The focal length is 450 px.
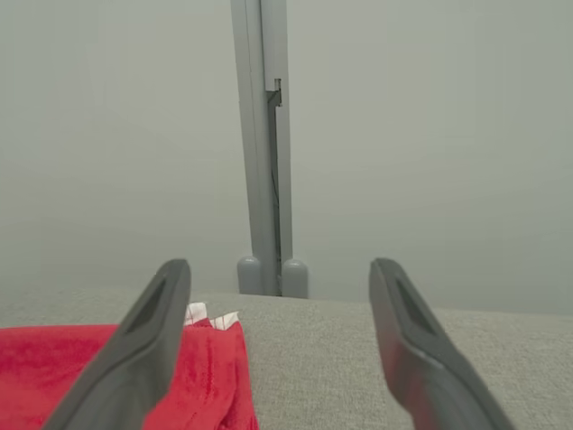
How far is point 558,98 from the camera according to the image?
0.538 meters

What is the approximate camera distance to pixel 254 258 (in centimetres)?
69.7

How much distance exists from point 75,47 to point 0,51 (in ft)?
0.415

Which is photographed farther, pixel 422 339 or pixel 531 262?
pixel 531 262

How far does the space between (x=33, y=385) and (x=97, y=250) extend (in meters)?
0.534

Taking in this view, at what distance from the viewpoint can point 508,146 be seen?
0.568m

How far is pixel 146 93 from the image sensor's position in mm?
629

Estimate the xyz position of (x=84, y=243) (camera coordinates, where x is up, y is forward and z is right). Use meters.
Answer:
(-0.048, 0.741, -0.345)

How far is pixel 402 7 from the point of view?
0.534 m

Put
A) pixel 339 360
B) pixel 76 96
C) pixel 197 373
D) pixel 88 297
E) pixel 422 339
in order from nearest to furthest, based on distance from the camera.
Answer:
pixel 422 339
pixel 197 373
pixel 339 360
pixel 88 297
pixel 76 96

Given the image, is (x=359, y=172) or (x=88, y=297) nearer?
(x=88, y=297)

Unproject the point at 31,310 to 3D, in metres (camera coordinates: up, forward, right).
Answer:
(-0.076, 0.345, -0.206)

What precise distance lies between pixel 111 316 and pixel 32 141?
1.592ft

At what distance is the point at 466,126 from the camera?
569mm

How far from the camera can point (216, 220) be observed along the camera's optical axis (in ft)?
2.243

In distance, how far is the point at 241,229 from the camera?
682 millimetres

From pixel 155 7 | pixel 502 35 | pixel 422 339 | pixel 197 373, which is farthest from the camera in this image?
pixel 155 7

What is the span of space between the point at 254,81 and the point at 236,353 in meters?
0.433

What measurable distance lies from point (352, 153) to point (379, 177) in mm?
50

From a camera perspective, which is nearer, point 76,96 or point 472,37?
point 472,37

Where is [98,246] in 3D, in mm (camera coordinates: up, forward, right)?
(-52, 739, -320)

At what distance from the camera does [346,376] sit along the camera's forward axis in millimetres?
263

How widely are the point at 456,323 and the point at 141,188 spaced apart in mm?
517
